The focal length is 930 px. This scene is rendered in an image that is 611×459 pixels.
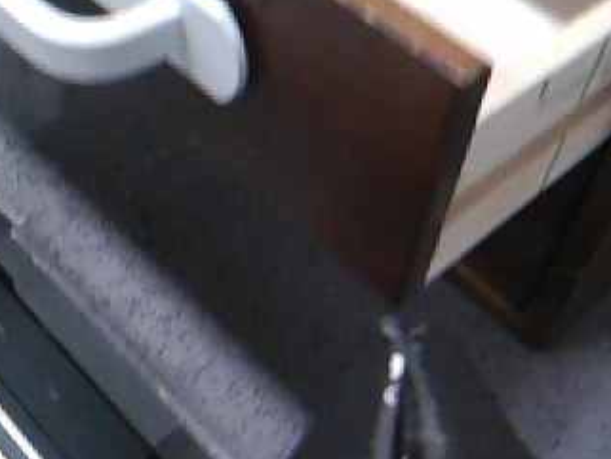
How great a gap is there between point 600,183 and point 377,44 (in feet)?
0.46

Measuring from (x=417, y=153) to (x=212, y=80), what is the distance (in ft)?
0.20

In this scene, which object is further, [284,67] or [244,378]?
[244,378]

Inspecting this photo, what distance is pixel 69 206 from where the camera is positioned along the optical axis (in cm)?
39.3

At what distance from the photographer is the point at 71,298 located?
1.206ft

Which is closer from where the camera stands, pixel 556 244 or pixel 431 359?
pixel 431 359

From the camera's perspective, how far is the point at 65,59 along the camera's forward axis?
0.22 metres

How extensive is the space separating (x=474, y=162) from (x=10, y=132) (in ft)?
0.87

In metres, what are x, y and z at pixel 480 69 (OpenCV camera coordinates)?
(0.034, -0.031, 0.175)

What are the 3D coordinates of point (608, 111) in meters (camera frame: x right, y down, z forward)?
(0.088, -0.034, 0.262)

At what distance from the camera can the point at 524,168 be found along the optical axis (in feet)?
0.78

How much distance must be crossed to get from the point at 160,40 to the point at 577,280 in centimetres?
17.8

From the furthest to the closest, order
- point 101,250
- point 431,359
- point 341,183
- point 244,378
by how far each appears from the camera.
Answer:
point 101,250 → point 244,378 → point 341,183 → point 431,359

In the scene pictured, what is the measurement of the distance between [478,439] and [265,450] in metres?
0.25

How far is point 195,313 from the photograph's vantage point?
14.40 inches

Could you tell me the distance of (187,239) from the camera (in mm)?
389

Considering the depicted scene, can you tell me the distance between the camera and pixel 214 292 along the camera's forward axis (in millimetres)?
373

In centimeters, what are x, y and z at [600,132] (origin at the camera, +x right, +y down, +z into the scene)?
(8.8, -2.9, 27.0)

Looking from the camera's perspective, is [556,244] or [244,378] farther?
[244,378]

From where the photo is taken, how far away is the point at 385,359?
4.10 inches

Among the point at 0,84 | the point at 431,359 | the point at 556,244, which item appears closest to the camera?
the point at 431,359

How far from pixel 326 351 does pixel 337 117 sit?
0.17m

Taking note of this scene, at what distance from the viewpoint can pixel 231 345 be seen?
1.174 feet
